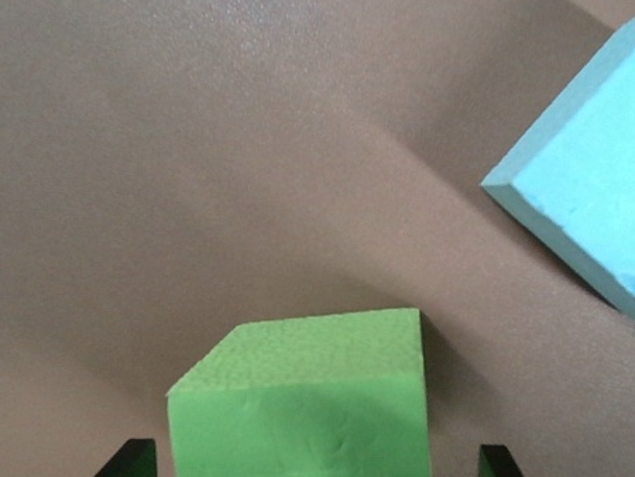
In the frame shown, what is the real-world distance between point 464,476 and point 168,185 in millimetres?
138

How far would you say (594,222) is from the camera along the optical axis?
107 mm

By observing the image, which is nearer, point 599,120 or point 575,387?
point 599,120

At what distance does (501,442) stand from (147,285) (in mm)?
129

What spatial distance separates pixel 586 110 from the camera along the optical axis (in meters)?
0.11

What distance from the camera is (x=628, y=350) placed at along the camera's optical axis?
164mm

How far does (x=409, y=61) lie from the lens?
0.547ft

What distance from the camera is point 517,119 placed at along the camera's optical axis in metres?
0.16

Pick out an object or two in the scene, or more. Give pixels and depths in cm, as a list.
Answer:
- green block (306,463): 11.9 cm

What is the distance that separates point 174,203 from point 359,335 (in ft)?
0.25

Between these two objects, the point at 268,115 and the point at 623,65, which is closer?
the point at 623,65

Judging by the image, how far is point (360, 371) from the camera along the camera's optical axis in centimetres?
12.0

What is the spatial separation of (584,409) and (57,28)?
0.689 ft

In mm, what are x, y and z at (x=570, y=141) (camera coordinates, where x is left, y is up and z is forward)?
(-51, 19, 107)

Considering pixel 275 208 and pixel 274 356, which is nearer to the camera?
pixel 274 356

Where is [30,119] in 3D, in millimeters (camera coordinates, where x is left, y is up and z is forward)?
(95, 39, 188)

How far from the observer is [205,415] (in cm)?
12.2

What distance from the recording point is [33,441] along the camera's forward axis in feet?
0.66
